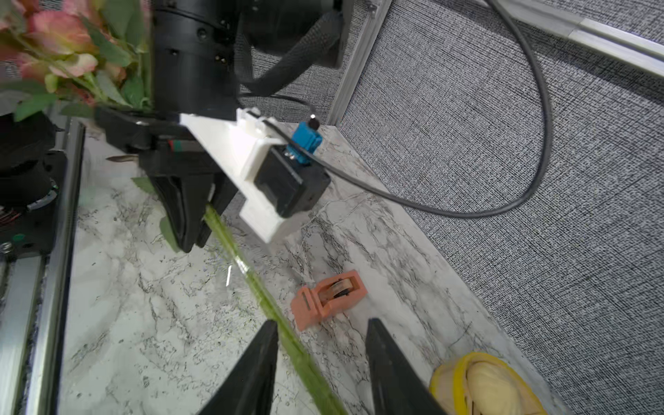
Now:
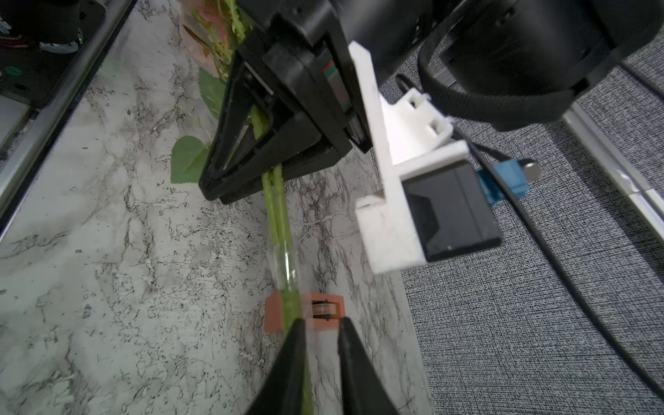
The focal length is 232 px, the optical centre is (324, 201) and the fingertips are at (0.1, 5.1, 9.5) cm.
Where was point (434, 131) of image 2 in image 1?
[259, 130]
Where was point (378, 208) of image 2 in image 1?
[247, 205]
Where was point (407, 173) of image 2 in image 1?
[247, 175]
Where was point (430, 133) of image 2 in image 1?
[259, 132]
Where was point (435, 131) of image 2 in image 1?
[259, 129]
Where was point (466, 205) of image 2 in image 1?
[287, 172]
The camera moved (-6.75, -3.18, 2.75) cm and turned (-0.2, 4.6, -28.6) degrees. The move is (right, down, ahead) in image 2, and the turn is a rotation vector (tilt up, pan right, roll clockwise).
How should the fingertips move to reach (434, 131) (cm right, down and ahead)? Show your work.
Match in image 1: (259, 130)
Lens distortion: small
With the camera's turn undone = (259, 130) rotated by (0.2, -4.6, 28.6) degrees = (283, 100)
Disparity in x = 283 - 434 = -151 px
Pixels from centre = 283 - 324 = -41 px
Depth = (focal length * move right - pixels from centre * move ahead) / disparity = (232 * (-6.75) - (-41) * 2.75) / (-151) = (-1566 - (-112.75)) / (-151) = -1453.25 / (-151) = 9.6 cm
Right of the camera ≈ 4.6 cm
Down from the camera ≈ -2.7 cm
Offset = (right, down, depth) - fingertips = (4.6, -2.7, 9.6) - (0.1, 5.1, 9.5) = (4.5, -7.8, 0.1) cm
Is that point where the fingertips would close? no
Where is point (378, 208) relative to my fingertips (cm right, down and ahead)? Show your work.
Match in image 1: (247, 205)
Lens distortion: small
With the camera's turn undone = (247, 205) rotated by (0.2, -4.6, 28.6) degrees = (234, 161)
Disparity in x = 234 - 378 = -144 px
Pixels from centre = 234 - 324 = -90 px
Depth = (focal length * move right - pixels from centre * move ahead) / disparity = (232 * (-6.75) - (-90) * 2.75) / (-144) = (-1566 - (-247.5)) / (-144) = -1318.5 / (-144) = 9.2 cm
Right of the camera = (x - centre x) * depth / focal length = (378 - 324) * 9.2 / 232 = 2.1 cm
Down from the camera = (y - centre y) * depth / focal length = (208 - 201) * 9.2 / 232 = 0.3 cm
Offset = (right, down, depth) - fingertips = (2.1, 0.3, 9.2) - (0.1, 5.1, 9.5) = (2.0, -4.8, -0.3) cm
Is that point where the fingertips would close? no
